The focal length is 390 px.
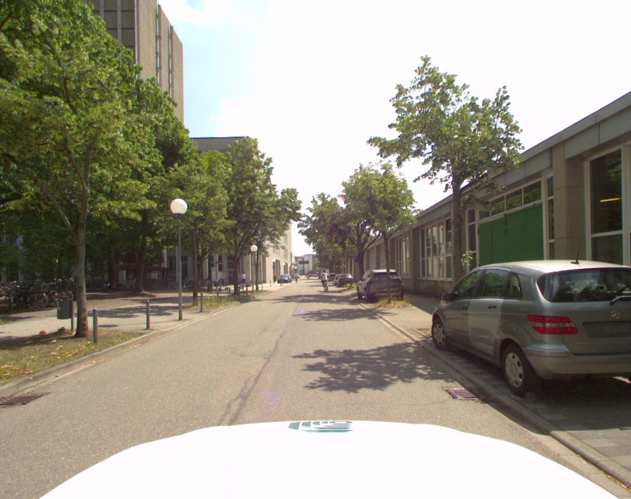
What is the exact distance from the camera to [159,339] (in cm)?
961

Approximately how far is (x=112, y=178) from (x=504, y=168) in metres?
9.52

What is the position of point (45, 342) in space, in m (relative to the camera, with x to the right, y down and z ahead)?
(-5.96, 2.03, 8.54)

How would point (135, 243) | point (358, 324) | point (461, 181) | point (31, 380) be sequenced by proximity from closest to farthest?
point (31, 380) < point (461, 181) < point (358, 324) < point (135, 243)

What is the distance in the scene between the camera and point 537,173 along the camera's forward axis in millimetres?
11614

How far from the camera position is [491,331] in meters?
5.32

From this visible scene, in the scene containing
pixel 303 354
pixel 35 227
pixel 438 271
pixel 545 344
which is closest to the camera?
pixel 545 344

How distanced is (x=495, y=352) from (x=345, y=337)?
4188 mm

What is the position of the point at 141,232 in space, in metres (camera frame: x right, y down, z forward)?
(-11.78, -1.07, 26.64)

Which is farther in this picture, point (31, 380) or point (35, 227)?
point (35, 227)

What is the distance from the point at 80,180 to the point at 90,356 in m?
4.16

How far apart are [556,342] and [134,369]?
617cm

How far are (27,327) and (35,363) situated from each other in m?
6.03

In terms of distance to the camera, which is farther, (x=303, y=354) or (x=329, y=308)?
(x=329, y=308)

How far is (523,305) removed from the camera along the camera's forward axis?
4.60 m

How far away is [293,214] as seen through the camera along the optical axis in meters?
28.4

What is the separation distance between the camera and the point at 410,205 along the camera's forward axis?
1756 cm

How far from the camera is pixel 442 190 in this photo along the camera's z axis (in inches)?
352

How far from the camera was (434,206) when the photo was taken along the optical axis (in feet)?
66.1

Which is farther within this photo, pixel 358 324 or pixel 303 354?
pixel 358 324

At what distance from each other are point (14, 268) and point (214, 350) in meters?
62.5

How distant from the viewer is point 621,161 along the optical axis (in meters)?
8.57

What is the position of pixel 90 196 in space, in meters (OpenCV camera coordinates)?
(-5.48, -1.25, 9.68)
